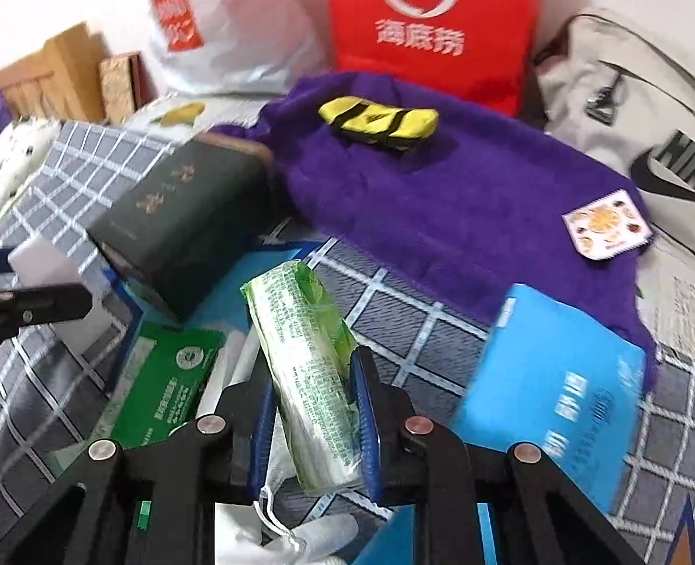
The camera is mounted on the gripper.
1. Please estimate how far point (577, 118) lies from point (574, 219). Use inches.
4.3 in
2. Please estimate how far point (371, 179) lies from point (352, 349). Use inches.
8.0 in
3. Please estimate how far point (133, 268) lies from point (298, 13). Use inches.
14.5 in
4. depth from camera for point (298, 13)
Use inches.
13.6 in
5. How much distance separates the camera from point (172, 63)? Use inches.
15.1 in
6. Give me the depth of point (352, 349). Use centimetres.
12.0 cm
